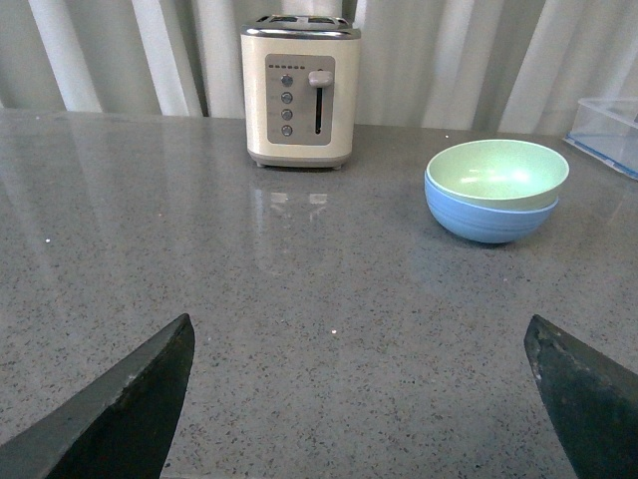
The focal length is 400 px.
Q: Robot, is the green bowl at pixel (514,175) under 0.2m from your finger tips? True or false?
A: false
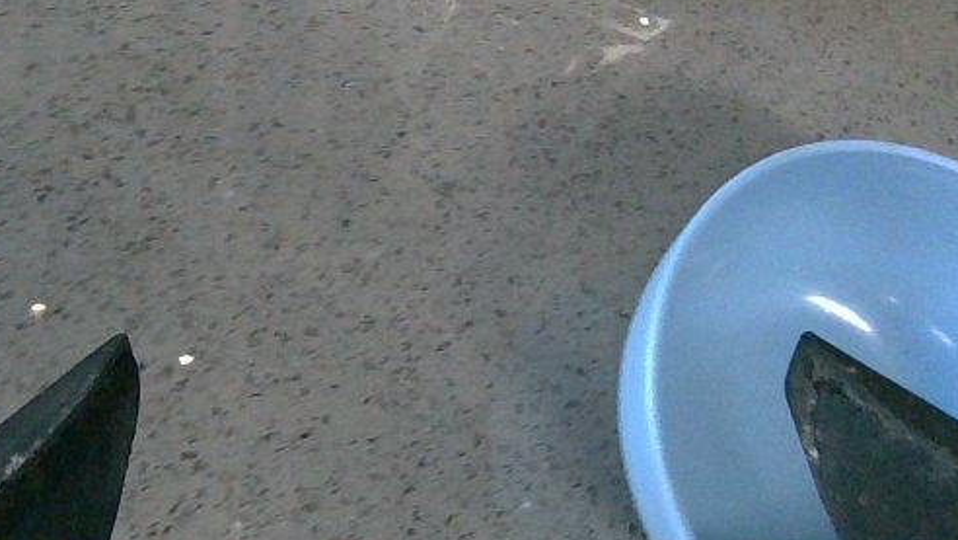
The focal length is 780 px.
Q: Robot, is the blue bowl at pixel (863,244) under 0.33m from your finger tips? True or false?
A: true
